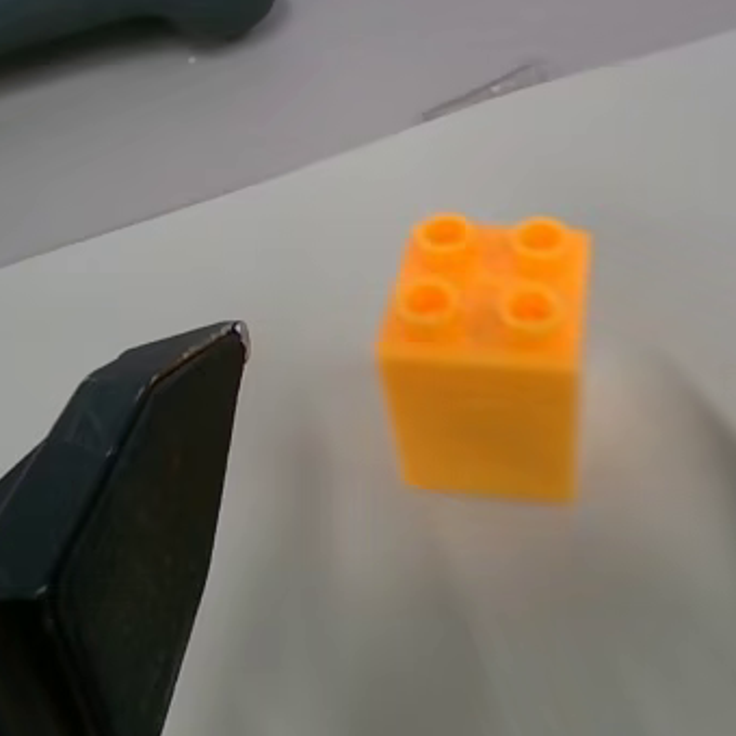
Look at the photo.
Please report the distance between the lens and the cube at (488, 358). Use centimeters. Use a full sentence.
From the viewpoint of this photo, the cube at (488, 358) is 12.7 centimeters away.
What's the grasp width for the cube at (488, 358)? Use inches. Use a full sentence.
The width of the cube at (488, 358) is 1.2 inches.
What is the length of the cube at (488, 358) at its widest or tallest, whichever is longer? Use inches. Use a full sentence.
The longest visible dimension of the cube at (488, 358) is 1.8 inches.
